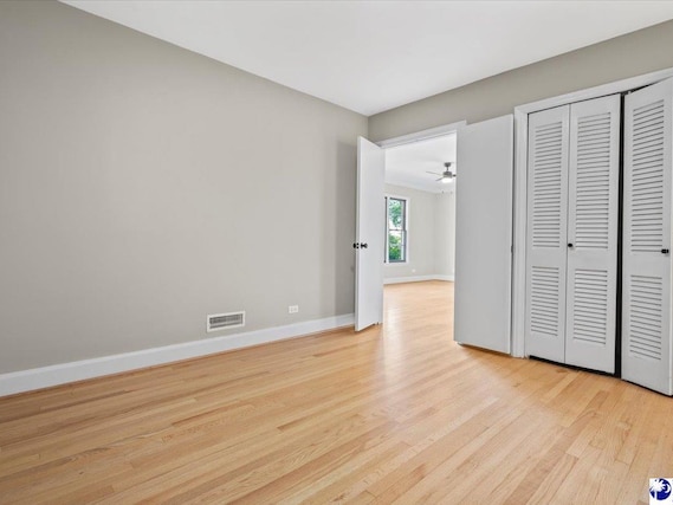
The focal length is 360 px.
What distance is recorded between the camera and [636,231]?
2.60m

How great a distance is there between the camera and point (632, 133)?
2634 millimetres

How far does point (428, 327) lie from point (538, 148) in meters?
2.41

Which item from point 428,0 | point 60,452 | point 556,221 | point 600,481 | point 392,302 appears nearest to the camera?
point 600,481

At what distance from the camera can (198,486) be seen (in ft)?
5.04

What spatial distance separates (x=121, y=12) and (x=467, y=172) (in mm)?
3186

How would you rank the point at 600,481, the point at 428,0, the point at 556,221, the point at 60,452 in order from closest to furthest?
the point at 600,481
the point at 60,452
the point at 428,0
the point at 556,221

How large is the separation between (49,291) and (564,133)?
166 inches

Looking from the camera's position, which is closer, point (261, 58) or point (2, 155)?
point (2, 155)

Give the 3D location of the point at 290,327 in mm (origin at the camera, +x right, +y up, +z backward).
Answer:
(-508, -832, -4002)

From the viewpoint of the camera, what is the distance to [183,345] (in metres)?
3.24

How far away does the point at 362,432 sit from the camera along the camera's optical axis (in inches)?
76.6

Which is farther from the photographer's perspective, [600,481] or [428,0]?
[428,0]

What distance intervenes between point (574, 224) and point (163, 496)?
3284 millimetres

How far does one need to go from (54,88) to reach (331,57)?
84.6 inches

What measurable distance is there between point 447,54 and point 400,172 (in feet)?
18.0

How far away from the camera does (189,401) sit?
2.39m

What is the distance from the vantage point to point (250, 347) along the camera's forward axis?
3630 millimetres

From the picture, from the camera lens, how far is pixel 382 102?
425 centimetres

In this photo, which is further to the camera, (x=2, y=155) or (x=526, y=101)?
(x=526, y=101)

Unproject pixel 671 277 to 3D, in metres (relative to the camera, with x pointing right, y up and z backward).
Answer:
(2.32, -0.17, -2.38)

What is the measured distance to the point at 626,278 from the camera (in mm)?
2667

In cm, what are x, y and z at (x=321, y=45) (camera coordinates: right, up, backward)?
(-13, 177, -306)
